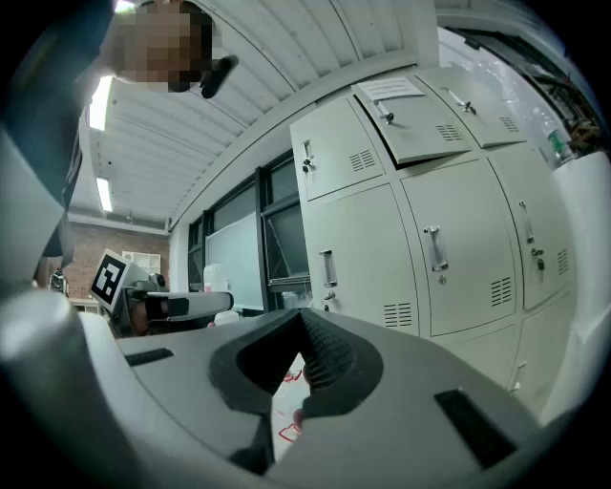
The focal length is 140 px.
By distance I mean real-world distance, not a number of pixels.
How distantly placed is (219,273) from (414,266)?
1471mm

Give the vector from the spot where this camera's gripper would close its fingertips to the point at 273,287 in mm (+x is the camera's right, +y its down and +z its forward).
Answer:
(-311, 442, 1341)

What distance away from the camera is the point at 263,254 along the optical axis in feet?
5.078

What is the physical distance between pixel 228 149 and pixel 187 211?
191.0cm

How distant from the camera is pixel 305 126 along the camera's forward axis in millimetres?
537

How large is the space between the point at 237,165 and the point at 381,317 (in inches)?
85.67

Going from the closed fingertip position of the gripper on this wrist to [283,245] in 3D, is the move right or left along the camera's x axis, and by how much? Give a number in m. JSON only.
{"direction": "left", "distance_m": 0.224}

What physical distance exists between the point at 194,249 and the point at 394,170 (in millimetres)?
3673

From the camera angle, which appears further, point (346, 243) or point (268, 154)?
point (268, 154)

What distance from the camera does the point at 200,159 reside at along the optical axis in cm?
170.6

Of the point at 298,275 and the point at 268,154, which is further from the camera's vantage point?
the point at 268,154

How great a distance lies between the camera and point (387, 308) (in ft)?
1.046

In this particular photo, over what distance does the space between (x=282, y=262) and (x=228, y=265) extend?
103.6cm

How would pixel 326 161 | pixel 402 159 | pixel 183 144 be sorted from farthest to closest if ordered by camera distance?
pixel 183 144 → pixel 326 161 → pixel 402 159

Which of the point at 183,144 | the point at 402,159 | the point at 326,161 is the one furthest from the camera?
the point at 183,144

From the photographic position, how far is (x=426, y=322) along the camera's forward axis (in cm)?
26.1

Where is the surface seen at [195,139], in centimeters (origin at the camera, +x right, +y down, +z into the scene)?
(-138.7, -127.6, 135.1)

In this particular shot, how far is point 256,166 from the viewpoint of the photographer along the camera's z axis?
1797 mm

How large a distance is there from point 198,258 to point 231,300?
334.3cm

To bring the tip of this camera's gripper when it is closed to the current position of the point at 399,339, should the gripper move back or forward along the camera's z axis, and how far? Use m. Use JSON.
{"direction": "back", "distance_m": 0.050}

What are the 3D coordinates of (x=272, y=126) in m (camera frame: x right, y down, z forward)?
(-0.334, -1.208, 1.284)

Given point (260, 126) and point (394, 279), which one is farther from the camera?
point (260, 126)

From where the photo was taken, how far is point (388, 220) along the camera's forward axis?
346 millimetres

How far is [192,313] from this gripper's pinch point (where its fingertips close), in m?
0.123

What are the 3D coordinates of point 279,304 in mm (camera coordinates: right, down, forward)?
(-275, 720, 1515)

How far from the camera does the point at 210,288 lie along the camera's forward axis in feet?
3.841

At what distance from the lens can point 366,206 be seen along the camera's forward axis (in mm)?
380
